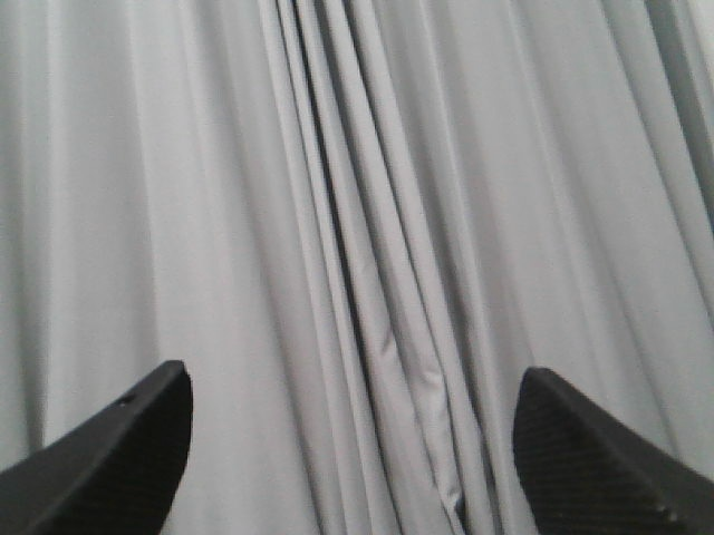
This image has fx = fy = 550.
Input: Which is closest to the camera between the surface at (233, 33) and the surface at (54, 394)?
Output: The surface at (54, 394).
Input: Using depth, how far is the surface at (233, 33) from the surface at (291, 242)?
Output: 33.1 centimeters.
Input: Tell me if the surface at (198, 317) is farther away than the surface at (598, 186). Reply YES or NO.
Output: NO.
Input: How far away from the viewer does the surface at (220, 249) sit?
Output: 76.4 centimeters.
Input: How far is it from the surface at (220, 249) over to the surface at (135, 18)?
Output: 37.7 centimeters.
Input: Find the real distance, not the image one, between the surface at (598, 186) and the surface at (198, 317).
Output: 66.8 centimeters.
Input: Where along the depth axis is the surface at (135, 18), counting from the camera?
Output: 82.8 centimeters.
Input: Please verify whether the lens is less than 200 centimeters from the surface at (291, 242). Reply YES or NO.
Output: YES.
